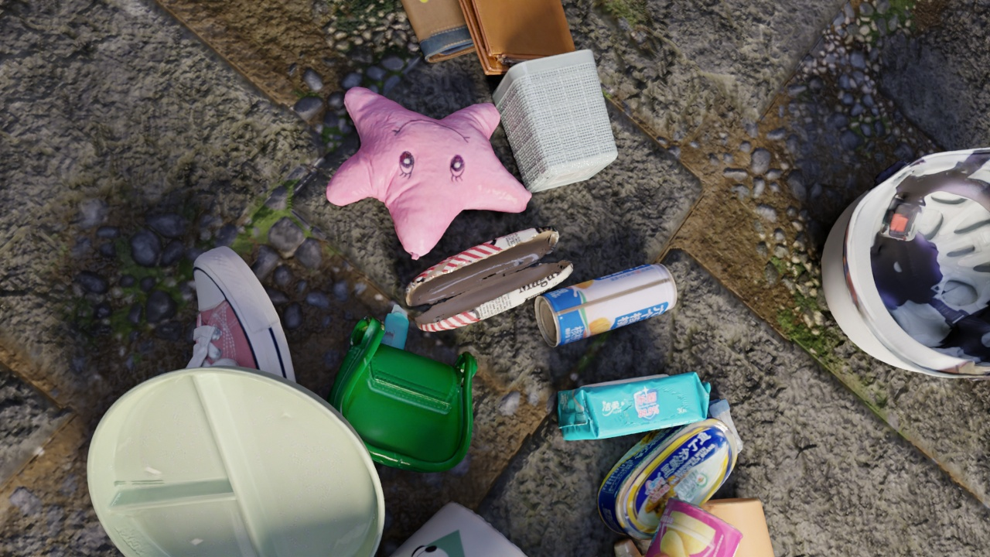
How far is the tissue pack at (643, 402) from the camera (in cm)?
67.2
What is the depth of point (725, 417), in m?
0.718
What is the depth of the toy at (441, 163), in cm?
67.7
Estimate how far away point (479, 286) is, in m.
0.641
